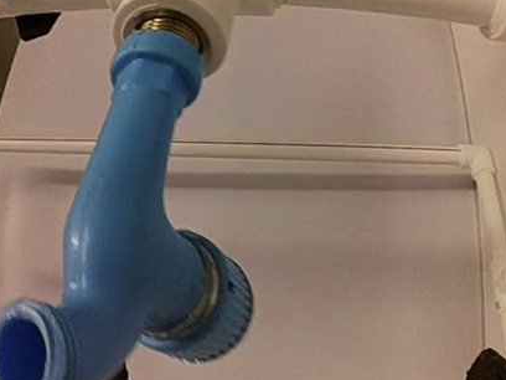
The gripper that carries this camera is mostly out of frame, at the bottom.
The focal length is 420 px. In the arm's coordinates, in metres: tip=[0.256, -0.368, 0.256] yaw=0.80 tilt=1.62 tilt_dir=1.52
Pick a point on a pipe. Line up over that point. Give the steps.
Pipe: pixel (145, 282)
Going straight down, the gripper lands at: (303, 374)
Offset right in the picture ≈ 0.018 m (as if seen from straight overhead; perspective puts the point's pixel left of the landing spot)
Offset up in the picture ≈ -0.021 m (as if seen from straight overhead; perspective puts the point's pixel above the landing spot)
Picture right, in the arm's axes = (cos(yaw), sin(yaw)) = (cos(0.80), sin(0.80)) = (0.697, 0.717)
Picture up, in the arm's axes = (-sin(yaw), cos(yaw)) = (-0.717, 0.697)
Move = offset right × picture right + offset up × picture up = 0.018 × (0.697, 0.717) + (-0.021) × (-0.717, 0.697) = (0.028, -0.002) m
Goal = tip + move = (0.256, -0.368) + (0.028, -0.002) = (0.284, -0.370) m
Length of the move = √(0.028² + (-0.002)²) = 0.028 m
Lined up before moving (within 0.02 m)? 0.028 ≥ 0.02, so no
